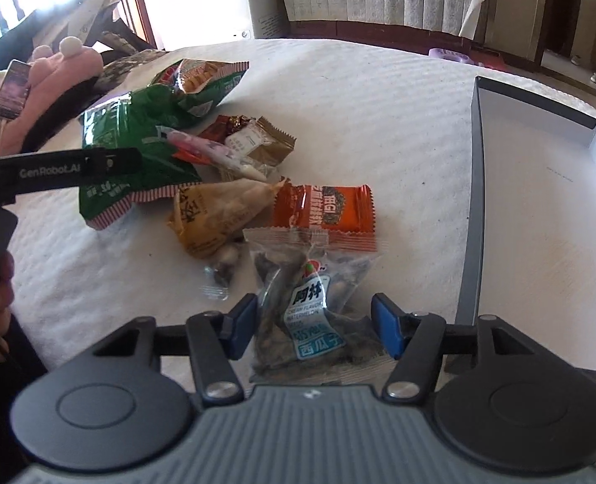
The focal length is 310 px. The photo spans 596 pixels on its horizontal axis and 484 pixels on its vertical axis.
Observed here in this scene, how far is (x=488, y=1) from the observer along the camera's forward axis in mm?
1218

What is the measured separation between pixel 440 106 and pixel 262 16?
6.186 feet

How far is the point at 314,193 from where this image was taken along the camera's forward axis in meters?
0.194

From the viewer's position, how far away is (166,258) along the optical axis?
0.675ft

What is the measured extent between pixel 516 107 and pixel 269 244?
0.306m

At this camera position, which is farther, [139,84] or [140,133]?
[139,84]

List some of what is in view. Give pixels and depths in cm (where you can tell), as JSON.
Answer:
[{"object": "orange packet", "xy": [325, 213], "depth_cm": 18.5}, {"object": "tan packet", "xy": [221, 215], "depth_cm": 18.1}, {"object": "open grey box", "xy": [473, 219]}, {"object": "gold wrapper", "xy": [267, 145], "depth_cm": 22.4}, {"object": "phone", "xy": [13, 90]}]

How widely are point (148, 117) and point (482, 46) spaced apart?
7.221 feet

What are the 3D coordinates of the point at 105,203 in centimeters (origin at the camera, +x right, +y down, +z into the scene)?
(-15.1, -2.8, 20.7)

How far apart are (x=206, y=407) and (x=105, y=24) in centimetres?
154.1

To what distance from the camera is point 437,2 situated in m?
1.160

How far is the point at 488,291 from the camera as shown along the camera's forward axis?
0.158 meters

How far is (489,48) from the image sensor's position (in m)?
1.481

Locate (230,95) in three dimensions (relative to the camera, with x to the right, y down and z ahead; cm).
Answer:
(-8.7, -18.5, 35.5)

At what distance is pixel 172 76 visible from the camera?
0.277m

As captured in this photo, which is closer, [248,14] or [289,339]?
[289,339]

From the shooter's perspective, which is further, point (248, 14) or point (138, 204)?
point (248, 14)

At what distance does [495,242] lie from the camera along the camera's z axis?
0.584ft
